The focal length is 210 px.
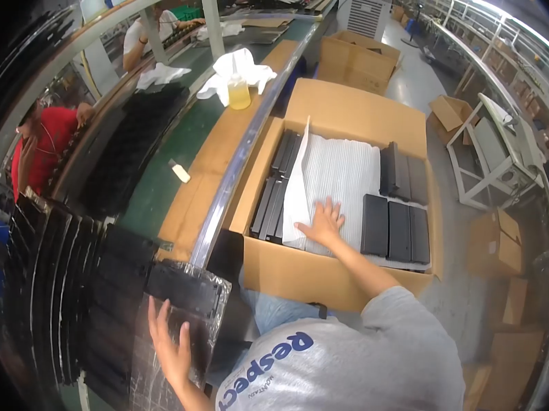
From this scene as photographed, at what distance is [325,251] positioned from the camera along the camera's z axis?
508mm

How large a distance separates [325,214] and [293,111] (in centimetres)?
37.9

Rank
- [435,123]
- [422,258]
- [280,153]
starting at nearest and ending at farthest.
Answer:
[422,258], [280,153], [435,123]

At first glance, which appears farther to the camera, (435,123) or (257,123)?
(435,123)

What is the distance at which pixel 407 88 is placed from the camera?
6.102 ft

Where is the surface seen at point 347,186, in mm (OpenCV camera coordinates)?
(209, -56, 582)

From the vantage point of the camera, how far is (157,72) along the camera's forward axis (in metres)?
0.726

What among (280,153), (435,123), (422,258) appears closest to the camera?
(422,258)

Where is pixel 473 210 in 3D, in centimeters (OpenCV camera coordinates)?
(156.9, 2.0, 110.2)

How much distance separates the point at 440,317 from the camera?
0.955m

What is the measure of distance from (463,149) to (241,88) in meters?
2.116

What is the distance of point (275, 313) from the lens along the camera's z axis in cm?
53.6

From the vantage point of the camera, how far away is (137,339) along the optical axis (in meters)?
0.319

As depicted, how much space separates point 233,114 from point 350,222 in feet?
1.518

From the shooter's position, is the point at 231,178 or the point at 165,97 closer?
the point at 231,178

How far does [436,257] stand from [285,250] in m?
0.445

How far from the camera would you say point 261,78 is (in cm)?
60.2

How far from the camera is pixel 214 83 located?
1.944ft

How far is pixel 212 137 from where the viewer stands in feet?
1.812

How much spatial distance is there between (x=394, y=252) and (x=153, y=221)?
0.614 m

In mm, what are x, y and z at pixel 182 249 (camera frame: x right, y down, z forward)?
(-202, 94, 425)

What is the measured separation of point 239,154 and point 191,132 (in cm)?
19.0

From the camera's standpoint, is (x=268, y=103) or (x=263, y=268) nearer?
(x=263, y=268)
